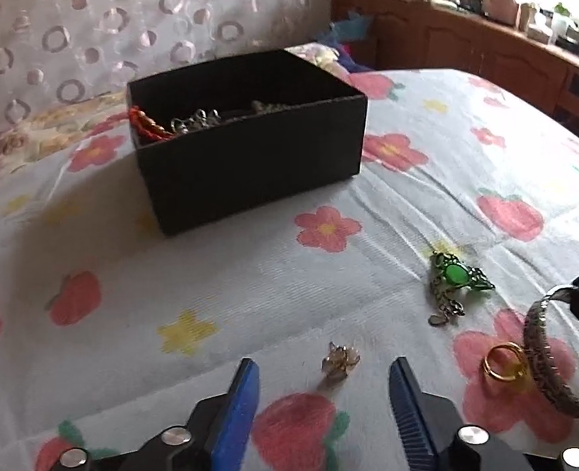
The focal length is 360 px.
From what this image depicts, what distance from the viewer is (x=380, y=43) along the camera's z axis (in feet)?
5.620

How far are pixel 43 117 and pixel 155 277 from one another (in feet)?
4.148

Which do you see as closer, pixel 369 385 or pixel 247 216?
pixel 369 385

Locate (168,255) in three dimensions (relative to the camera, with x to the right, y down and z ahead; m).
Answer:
(-0.065, 0.010, 0.186)

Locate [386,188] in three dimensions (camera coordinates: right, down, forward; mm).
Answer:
(61, -31, 220)

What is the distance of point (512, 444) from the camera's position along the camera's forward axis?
0.104 m

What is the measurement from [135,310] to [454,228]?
0.178 meters

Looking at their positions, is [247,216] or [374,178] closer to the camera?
[247,216]

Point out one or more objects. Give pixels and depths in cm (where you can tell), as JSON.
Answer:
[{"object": "red bracelet", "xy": [148, 121]}, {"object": "small pale trinket", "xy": [339, 363], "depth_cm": 13.1}, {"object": "chain", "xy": [455, 282]}]

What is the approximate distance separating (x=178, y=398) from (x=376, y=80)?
0.365 meters

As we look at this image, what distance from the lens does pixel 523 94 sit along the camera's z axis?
3.588 ft

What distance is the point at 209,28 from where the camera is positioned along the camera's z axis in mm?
1754

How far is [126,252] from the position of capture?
0.624 ft

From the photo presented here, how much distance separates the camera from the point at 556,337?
13.6 cm

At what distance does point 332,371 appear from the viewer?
131 millimetres

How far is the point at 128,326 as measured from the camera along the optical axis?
154 millimetres

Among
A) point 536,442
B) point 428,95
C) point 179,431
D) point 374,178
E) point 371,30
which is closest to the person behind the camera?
point 179,431

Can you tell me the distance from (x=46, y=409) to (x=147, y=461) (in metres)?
0.106
